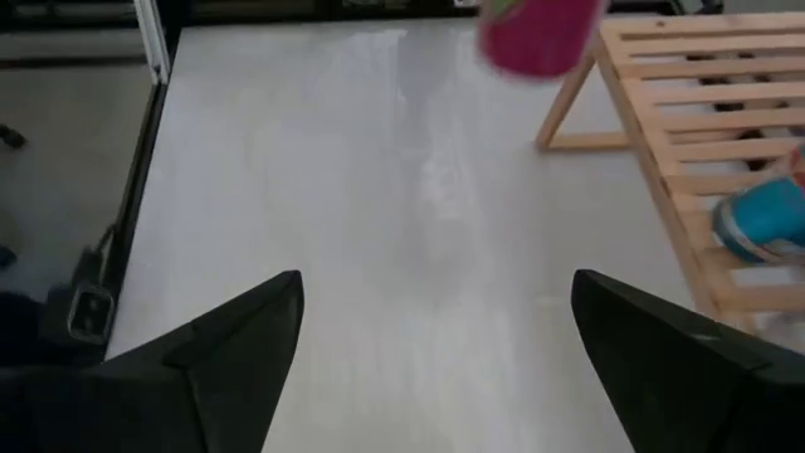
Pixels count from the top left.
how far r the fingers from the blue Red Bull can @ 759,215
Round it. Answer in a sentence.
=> The blue Red Bull can @ 759,215 sits 23 centimetres from the gripper's fingertips.
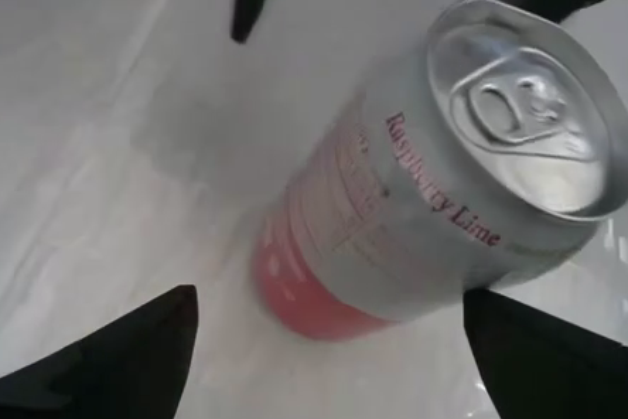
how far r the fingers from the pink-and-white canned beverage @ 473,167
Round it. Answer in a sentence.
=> The pink-and-white canned beverage @ 473,167 sits 5 centimetres from the gripper's fingertips.
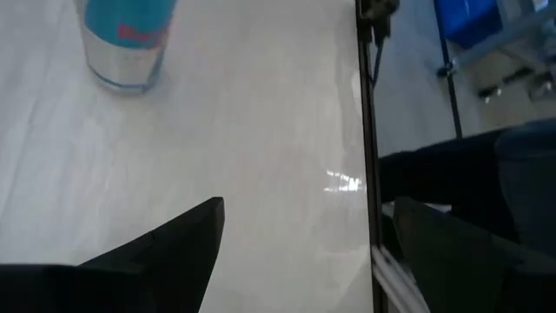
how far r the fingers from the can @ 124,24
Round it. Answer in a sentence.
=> The can @ 124,24 sits 14 centimetres from the gripper's fingertips.
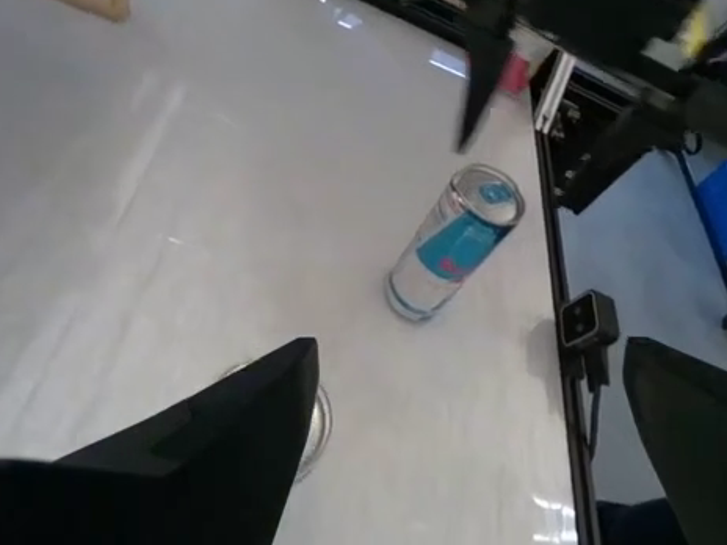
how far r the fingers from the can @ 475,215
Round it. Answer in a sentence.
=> The can @ 475,215 sits 22 centimetres from the gripper's fingertips.
